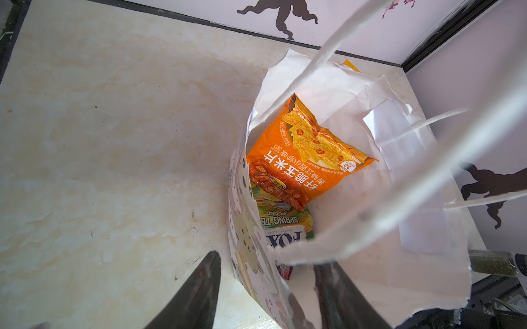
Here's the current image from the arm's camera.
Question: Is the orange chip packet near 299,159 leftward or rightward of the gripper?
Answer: right

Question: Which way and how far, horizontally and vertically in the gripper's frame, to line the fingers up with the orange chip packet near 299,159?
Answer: right by 0.047 metres and down by 0.026 metres

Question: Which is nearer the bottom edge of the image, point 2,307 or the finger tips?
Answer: point 2,307

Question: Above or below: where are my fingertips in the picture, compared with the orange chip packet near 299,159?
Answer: below

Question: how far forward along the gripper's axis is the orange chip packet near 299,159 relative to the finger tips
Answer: 0.159 metres

